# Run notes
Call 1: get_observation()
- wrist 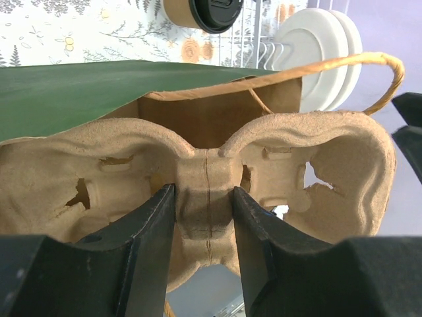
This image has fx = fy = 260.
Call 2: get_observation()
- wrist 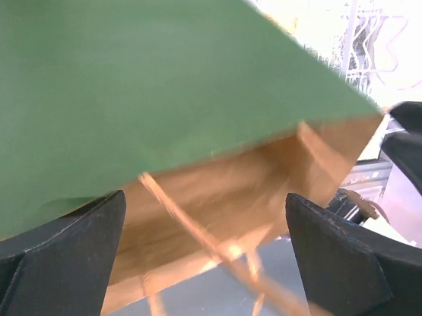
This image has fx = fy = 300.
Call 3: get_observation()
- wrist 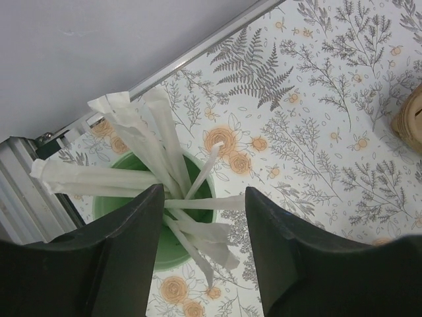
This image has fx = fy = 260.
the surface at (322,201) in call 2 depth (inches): 8.1
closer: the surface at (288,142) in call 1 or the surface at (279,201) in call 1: surface at (288,142) in call 1
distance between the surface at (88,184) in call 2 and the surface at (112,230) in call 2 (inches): 1.0
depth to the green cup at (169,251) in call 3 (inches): 9.7
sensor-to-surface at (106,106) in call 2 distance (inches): 5.7
